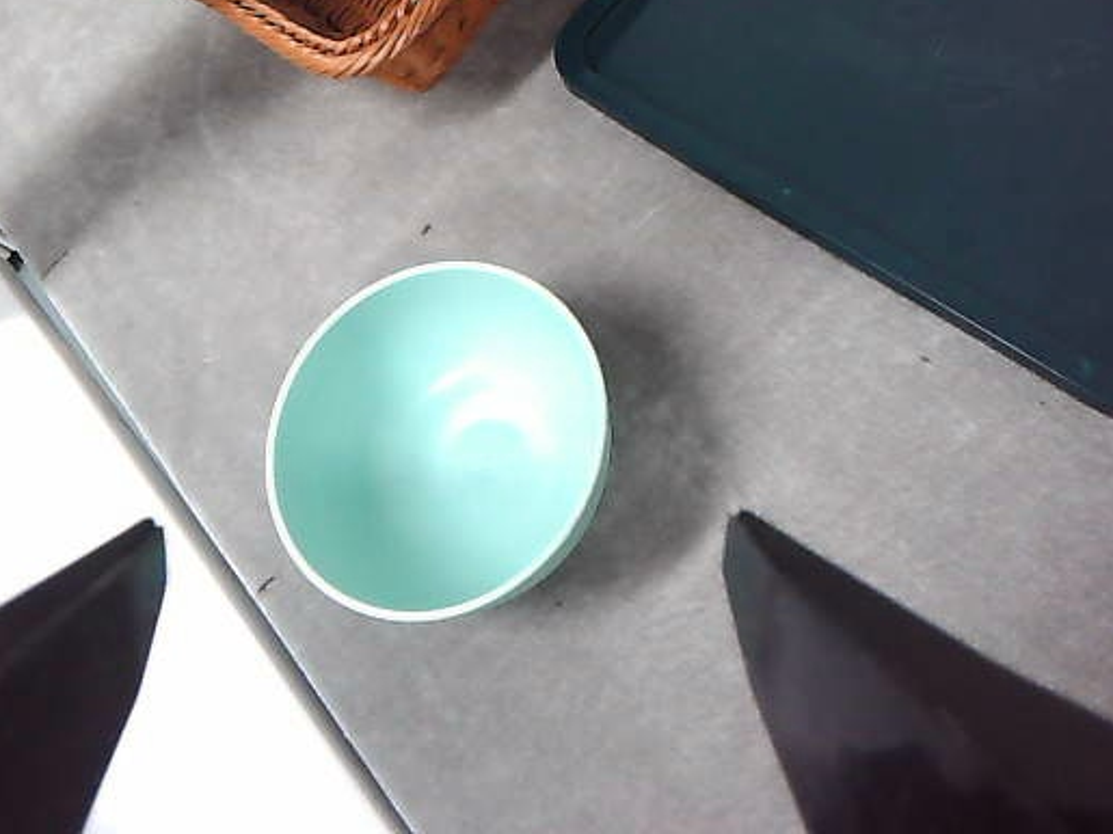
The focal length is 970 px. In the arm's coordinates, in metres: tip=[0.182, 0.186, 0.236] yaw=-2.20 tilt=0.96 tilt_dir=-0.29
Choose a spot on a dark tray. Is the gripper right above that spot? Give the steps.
Dark tray: at (863, 24)
Spot straight below the gripper: (747, 731)
Offset right in the picture: about 0.080 m
Offset up in the picture: about 0.242 m
Picture right, in the arm's axes = (cos(yaw), sin(yaw)) = (cos(-2.20), sin(-2.20)) = (-0.589, -0.808)
Picture up, in the arm's axes = (-sin(yaw), cos(yaw)) = (0.808, -0.589)
Move = offset right * picture right + offset up * picture up = 0.080 * (-0.589, -0.808) + 0.242 * (0.808, -0.589) = (0.148, -0.207) m
Target = tip + move = (0.182, 0.186) + (0.148, -0.207) = (0.330, -0.021) m
Length of the move = sqrt(0.148^2 + (-0.207)^2) = 0.254 m
Lined up (within 0.02 m)? 0.254 >= 0.02, so no
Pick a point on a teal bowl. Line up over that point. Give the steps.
Teal bowl: at (439, 446)
Spot straight below the gripper: (747, 731)
Offset right in the picture: about -0.096 m
Offset up in the picture: about 0.102 m
Picture right, in the arm's axes = (cos(yaw), sin(yaw)) = (cos(-2.20), sin(-2.20)) = (-0.589, -0.808)
Picture up, in the arm's axes = (-sin(yaw), cos(yaw)) = (0.808, -0.589)
Move = offset right * picture right + offset up * picture up = -0.096 * (-0.589, -0.808) + 0.102 * (0.808, -0.589) = (0.139, 0.017) m
Target = tip + move = (0.182, 0.186) + (0.139, 0.017) = (0.321, 0.203) m
Length of the move = sqrt(0.139^2 + 0.017^2) = 0.140 m
Lined up before moving (within 0.02 m)? 0.140 >= 0.02, so no
